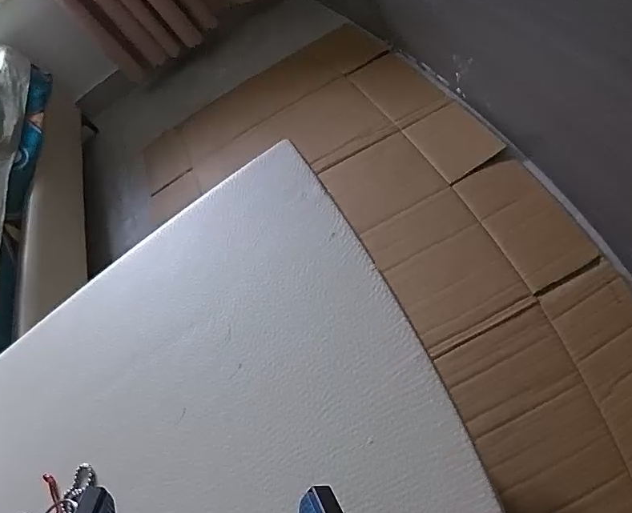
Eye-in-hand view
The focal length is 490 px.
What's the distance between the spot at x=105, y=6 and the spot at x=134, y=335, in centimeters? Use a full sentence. Measured in 3D, the distance from the spot at x=105, y=6 to the spot at x=134, y=335 is 138.2 cm.
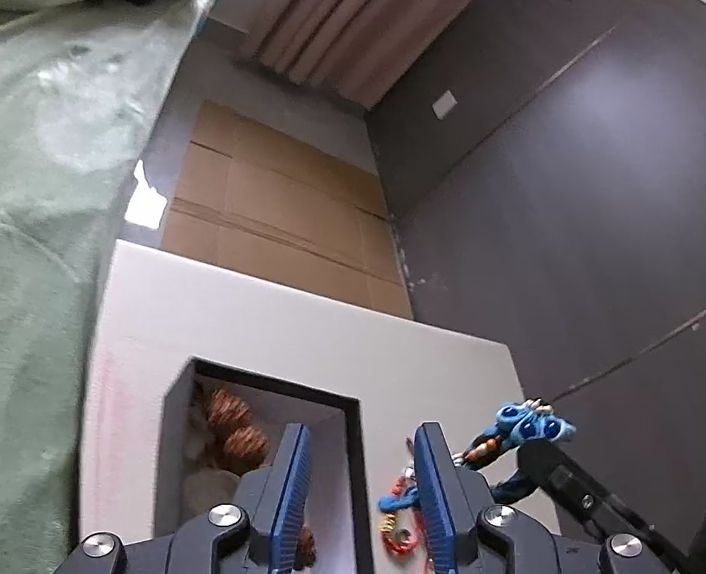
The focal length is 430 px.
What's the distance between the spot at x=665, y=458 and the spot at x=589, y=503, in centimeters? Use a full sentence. Measured in 3D, the distance from the spot at x=665, y=458 to the spot at x=589, y=503 is 62.4 cm.
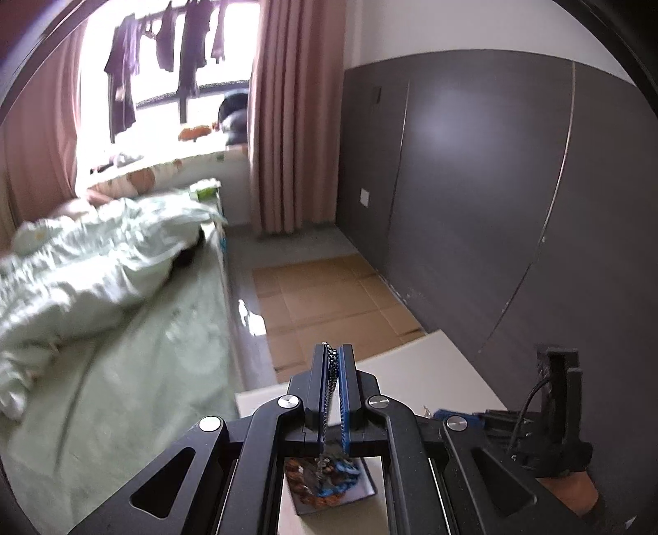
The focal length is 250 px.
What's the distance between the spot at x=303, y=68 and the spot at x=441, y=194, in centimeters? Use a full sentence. Measured in 3D, the distance from the spot at x=303, y=68 to the spot at x=441, y=194 is 106.6 cm.
